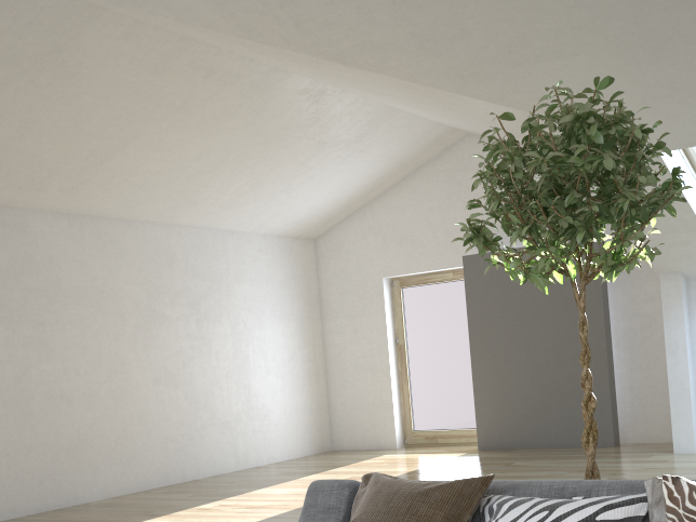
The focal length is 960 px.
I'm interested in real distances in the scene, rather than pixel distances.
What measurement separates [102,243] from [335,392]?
4.04m

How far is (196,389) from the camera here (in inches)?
410

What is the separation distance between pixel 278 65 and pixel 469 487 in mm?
5841

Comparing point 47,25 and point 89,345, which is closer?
point 47,25

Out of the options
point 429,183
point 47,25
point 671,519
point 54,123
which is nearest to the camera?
point 671,519

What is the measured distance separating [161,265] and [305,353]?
8.62 ft

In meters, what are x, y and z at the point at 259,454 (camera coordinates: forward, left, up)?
(11.14, 1.04, -2.28)

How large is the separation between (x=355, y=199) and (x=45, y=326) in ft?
14.4

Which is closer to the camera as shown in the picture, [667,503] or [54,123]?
[667,503]

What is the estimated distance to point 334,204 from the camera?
38.8 ft

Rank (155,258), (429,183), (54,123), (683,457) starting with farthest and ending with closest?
(429,183) → (155,258) → (683,457) → (54,123)

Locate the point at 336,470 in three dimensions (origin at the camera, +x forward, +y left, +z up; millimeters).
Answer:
(9937, 121, -2205)

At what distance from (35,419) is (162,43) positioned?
11.7 feet

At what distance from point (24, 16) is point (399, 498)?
192 inches

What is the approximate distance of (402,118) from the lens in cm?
1037

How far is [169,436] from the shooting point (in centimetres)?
997

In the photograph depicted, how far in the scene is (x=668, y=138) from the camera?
7085 mm

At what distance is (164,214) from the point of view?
401 inches

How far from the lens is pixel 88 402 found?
915 cm

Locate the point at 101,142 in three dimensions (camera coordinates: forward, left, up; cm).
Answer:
(840, 211, 100)

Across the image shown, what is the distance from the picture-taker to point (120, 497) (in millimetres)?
9155

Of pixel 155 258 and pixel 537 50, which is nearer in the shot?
pixel 537 50

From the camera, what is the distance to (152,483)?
9683 millimetres
